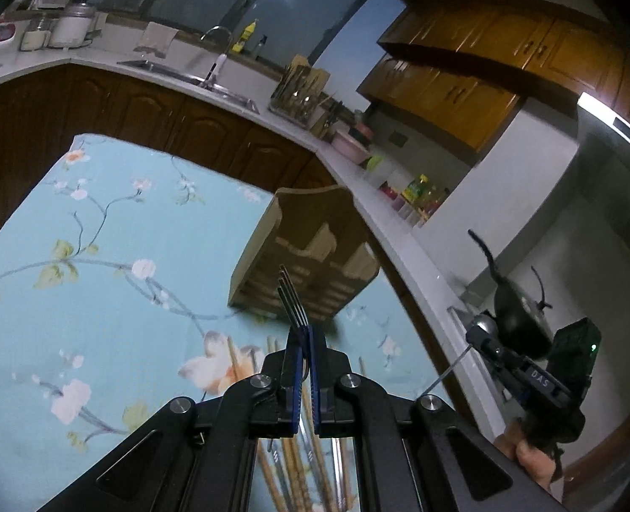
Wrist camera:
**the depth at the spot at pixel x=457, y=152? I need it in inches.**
44.3in

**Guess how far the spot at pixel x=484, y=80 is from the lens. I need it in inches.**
31.6in

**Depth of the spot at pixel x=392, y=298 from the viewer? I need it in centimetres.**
60.9cm

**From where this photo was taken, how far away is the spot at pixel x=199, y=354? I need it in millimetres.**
238mm

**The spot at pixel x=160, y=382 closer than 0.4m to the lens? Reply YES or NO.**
YES

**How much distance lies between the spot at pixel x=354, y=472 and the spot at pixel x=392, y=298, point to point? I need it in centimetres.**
43.6cm

